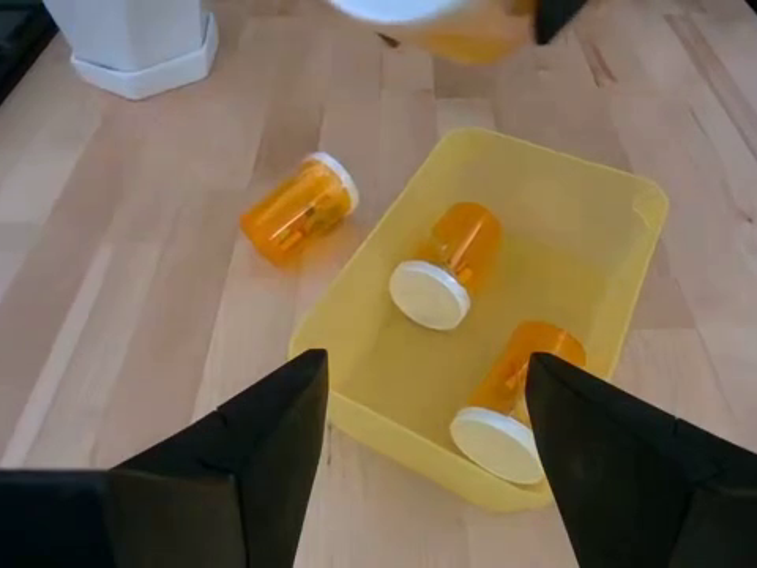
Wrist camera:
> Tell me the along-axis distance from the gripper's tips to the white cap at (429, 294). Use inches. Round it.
About 6 inches, forward only.
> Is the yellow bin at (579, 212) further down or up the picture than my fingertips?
In the picture, the yellow bin at (579, 212) appears further up.
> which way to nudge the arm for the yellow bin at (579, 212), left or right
Right for the yellow bin at (579, 212).
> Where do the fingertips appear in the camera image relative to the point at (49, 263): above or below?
The fingertips appear below the point at (49, 263) in the camera image.
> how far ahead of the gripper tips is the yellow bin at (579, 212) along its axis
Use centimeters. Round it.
20 centimeters.
